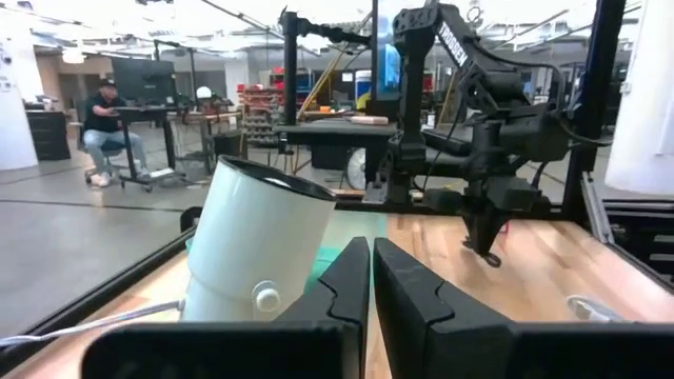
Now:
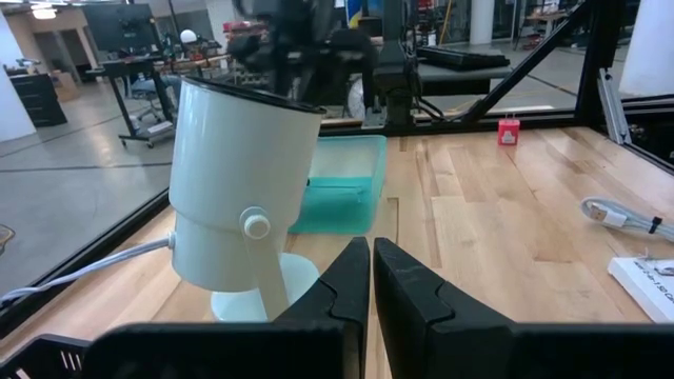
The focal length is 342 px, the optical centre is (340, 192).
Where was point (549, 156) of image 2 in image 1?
[537, 248]
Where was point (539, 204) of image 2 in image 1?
[528, 296]
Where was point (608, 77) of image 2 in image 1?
[590, 180]
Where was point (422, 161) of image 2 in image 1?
[418, 242]
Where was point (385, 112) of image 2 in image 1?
[386, 189]
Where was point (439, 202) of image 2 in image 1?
hidden
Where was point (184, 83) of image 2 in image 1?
[221, 166]
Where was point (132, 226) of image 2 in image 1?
[131, 279]
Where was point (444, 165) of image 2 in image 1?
[439, 248]
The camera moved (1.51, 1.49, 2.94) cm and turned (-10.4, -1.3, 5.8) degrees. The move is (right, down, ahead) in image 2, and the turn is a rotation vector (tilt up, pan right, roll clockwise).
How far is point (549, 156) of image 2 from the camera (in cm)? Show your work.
Match in image 1: (537, 248)
Lens distortion: small
Corrected for the turn = (537, 248) rotated by (10.4, 1.3, -5.8) degrees = (547, 165)
Shift in y = 165 - 156 = 9 px, too small to triangulate
Depth by eye: about 57.9 cm
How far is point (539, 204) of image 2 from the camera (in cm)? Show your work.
Match in image 1: (528, 296)
Lens distortion: small
Corrected for the turn = (528, 296) rotated by (10.4, 1.3, -5.8) degrees = (538, 213)
Shift in y = 213 - 204 = 9 px, too small to triangulate
Depth by eye: about 44.9 cm
